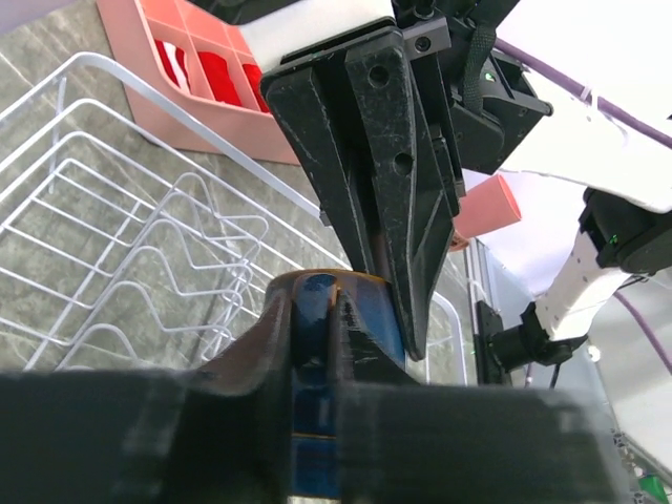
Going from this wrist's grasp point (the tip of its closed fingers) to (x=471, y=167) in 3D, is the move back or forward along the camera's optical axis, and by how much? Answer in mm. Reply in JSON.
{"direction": "forward", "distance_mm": 120}

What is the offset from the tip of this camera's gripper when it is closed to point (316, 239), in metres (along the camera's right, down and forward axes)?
(-0.017, -0.037, 0.384)

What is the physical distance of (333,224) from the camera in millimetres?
173

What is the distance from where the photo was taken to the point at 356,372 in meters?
0.079

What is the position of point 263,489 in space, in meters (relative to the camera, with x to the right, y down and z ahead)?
(-0.011, 0.035, 0.061)

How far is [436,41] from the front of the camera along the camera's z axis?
15.4 cm

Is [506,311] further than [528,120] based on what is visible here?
Yes

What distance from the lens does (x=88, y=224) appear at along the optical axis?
13.39 inches

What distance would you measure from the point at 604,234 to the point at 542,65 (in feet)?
1.173

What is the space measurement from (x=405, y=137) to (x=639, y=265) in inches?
14.33

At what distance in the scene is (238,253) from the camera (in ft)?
1.426

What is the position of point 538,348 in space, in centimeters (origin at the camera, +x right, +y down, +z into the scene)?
(30.5, 14.0, 61.2)

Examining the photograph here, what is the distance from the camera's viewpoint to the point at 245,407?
0.044 m

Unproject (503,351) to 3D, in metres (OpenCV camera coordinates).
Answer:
(0.274, 0.157, 0.664)

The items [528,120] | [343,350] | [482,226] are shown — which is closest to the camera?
[343,350]

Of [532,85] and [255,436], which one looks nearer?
[255,436]

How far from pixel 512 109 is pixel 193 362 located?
30.5 cm

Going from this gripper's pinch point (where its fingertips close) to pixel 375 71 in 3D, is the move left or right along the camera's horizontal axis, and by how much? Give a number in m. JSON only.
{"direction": "right", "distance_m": 0.021}

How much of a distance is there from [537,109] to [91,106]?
0.393m

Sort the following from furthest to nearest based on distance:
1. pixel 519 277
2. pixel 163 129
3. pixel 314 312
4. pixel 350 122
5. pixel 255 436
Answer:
pixel 519 277 > pixel 163 129 > pixel 350 122 > pixel 314 312 > pixel 255 436

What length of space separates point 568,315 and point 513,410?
58.7 cm

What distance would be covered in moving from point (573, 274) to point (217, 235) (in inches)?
16.45

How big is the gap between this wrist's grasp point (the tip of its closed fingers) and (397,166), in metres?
0.062

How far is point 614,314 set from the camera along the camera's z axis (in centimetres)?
102.5

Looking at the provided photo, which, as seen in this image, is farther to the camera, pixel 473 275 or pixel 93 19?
pixel 473 275

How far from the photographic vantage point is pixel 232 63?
482 millimetres

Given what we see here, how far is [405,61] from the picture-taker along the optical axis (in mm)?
145
